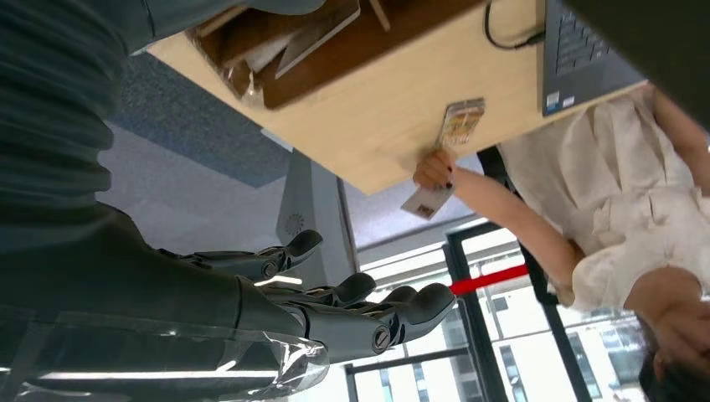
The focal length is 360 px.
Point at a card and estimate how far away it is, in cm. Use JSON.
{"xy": [424, 203], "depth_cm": 61.1}
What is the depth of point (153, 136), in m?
1.603
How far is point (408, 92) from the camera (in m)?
0.466
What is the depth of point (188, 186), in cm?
204.2
